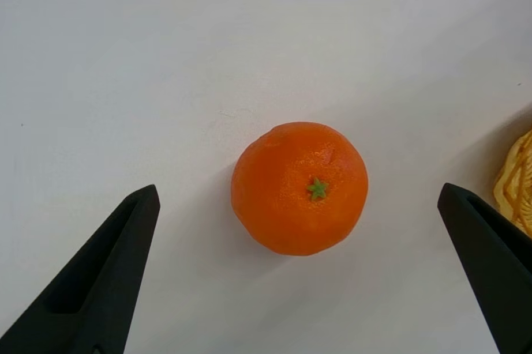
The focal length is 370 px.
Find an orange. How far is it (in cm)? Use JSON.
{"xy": [300, 188], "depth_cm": 18.3}
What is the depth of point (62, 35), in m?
0.224
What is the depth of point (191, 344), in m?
0.249
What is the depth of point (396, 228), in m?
0.272
